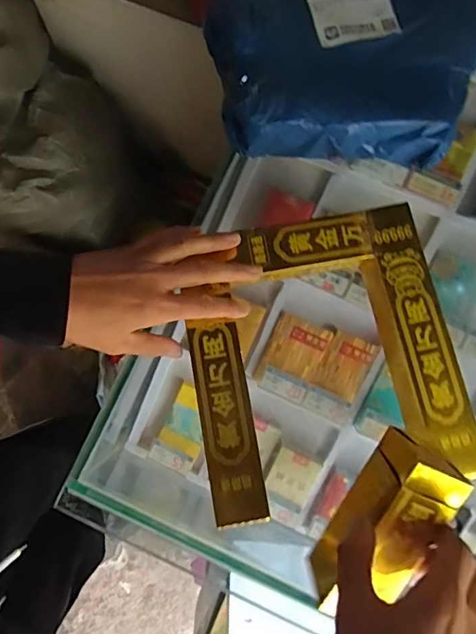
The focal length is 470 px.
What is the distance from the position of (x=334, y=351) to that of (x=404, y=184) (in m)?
0.207

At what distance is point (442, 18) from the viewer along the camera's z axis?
40.4 cm

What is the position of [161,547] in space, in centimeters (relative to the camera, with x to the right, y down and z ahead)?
(-19.3, 57.1, 123.5)

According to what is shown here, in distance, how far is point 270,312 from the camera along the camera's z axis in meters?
0.580

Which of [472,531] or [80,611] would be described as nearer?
[472,531]

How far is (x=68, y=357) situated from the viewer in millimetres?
1228

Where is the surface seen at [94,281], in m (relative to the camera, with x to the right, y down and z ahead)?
(-0.105, -0.026, 0.341)

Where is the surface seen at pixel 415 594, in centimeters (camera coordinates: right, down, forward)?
(9.6, 15.0, 27.8)

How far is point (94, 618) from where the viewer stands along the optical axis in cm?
118.4

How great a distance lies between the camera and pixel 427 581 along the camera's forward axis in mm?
283

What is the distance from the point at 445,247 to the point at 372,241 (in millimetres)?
179

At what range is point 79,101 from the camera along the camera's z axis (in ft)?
3.147

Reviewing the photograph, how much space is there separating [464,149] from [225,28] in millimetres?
291

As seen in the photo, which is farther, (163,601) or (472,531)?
(163,601)

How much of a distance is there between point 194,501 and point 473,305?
40.8 cm

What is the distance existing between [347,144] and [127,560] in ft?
3.794

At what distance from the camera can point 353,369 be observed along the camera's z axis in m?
0.585

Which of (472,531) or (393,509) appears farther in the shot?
(472,531)

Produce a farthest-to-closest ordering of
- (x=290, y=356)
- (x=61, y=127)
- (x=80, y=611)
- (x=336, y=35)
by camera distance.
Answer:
(x=80, y=611), (x=61, y=127), (x=290, y=356), (x=336, y=35)

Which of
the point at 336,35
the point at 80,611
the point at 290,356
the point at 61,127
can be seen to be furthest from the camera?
the point at 80,611

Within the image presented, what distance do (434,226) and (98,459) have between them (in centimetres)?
49.9

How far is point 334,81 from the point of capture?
40.1 cm

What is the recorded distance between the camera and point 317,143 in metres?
0.422
